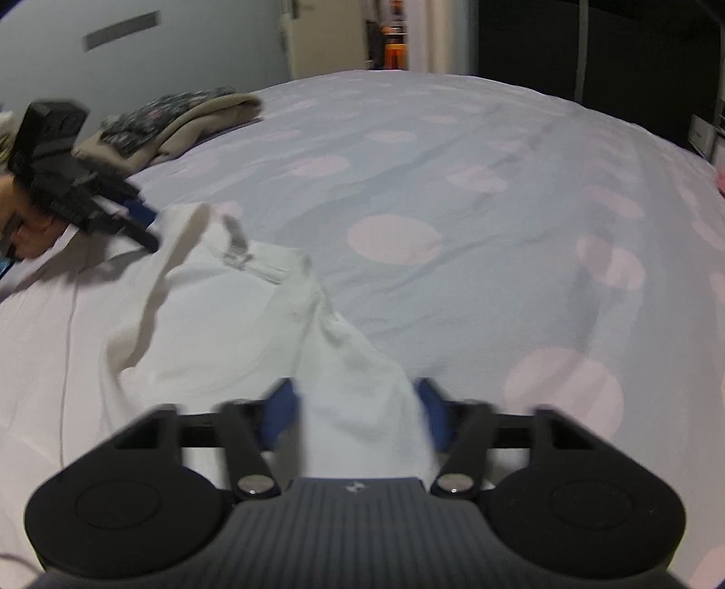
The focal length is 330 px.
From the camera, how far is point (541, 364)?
0.166m

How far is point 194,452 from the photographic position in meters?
0.125

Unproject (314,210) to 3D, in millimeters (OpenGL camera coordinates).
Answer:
(-38, 85, -299)

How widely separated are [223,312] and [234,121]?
1.759 ft

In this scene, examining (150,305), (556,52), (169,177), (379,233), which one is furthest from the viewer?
(556,52)

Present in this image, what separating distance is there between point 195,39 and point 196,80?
26.3cm

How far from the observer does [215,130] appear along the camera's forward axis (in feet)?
1.804

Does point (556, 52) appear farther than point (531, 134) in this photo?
Yes

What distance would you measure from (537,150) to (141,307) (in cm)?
51.7

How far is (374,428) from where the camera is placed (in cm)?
15.0

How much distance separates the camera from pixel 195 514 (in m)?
0.046

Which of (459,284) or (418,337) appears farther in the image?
(459,284)

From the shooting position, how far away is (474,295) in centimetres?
20.8

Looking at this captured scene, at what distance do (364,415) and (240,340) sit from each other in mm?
87

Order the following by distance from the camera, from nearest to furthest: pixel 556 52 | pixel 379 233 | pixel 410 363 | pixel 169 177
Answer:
pixel 410 363, pixel 379 233, pixel 169 177, pixel 556 52

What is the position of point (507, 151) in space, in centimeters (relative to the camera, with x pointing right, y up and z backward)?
(20.7, 20.9, -40.1)

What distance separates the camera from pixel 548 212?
281 millimetres

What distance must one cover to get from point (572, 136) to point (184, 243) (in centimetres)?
64.9

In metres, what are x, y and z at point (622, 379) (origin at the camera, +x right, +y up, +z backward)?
(0.154, -0.044, -0.149)

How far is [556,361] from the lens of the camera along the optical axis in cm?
16.6

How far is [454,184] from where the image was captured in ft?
1.062

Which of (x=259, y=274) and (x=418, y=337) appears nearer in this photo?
(x=418, y=337)

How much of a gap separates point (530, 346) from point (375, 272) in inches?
4.38
